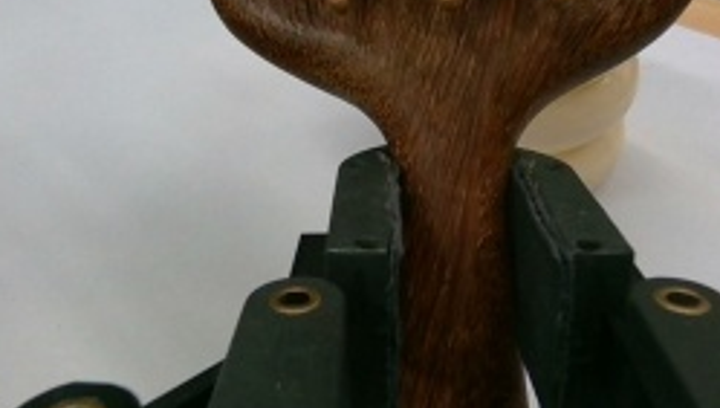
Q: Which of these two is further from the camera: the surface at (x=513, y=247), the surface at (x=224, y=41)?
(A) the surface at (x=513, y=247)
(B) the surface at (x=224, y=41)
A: B
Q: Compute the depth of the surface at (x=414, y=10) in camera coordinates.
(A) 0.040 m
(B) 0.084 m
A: B
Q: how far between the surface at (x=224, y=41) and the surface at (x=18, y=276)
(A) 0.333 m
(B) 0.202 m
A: B
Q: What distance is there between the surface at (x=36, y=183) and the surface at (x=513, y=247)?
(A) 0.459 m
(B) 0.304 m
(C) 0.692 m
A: B
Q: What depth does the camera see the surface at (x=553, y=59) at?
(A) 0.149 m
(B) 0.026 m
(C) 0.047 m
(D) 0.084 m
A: D
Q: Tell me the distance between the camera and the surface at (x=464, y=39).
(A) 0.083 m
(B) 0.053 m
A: A
